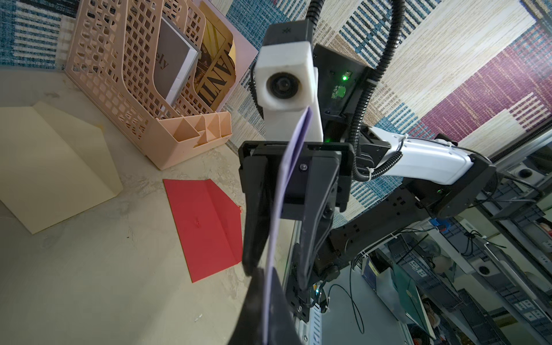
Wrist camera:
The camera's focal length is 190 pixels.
What's the length of the vector from the surface at (162, 12) to the surface at (389, 216) in inches? Round it. Answer in JSON.
Answer: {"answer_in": 25}
Looking at this photo, is the surface at (386, 15) farther from the camera than the surface at (162, 12)? Answer in JSON.
Answer: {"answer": true}
Who's farther from the camera here, the surface at (216, 284) or the surface at (133, 41)? Answer in JSON.
Answer: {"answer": "surface at (133, 41)"}
Find the depth of the surface at (400, 188). In inches, please. Round it. Answer in JSON.
Answer: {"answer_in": 17}
What depth does the camera see the surface at (389, 216) at in inches? Round it. Answer in JSON.
Answer: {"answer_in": 16}
Please report the distance between the lens and the surface at (112, 120). In inches, please. Round it. Answer in JSON.
Answer: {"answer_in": 17}
